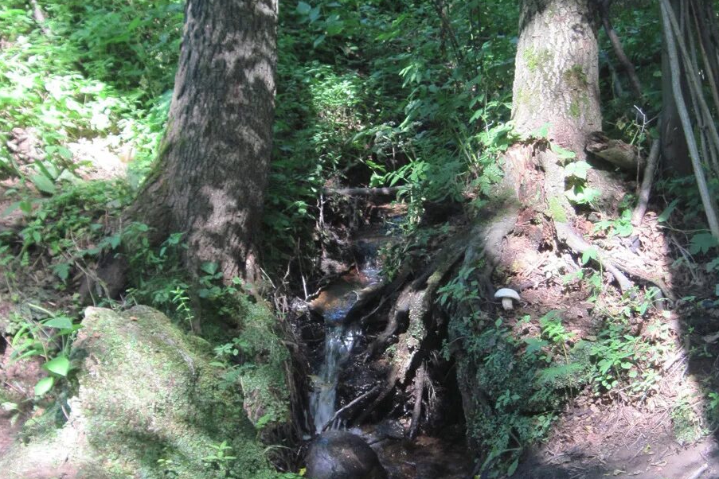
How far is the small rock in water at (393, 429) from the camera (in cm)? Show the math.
Edges: (376, 429), (406, 429)
Real size ~ 25.3 cm
Size in the image = 406 - 376 = 30 px
Focal length ~ 740 px
Distance = focal length * real size / size in the image = 740 * 25.3 / 30 = 624.1 cm
